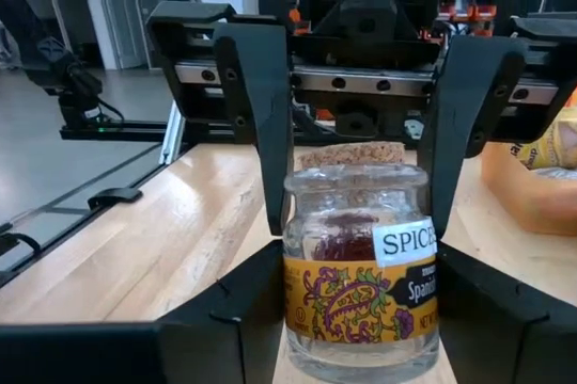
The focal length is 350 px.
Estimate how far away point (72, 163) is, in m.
2.808
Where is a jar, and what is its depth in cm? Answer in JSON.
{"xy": [358, 233], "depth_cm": 8.1}
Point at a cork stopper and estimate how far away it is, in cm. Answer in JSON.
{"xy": [373, 153], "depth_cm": 8.9}
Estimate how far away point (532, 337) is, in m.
0.057
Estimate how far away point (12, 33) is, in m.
0.564
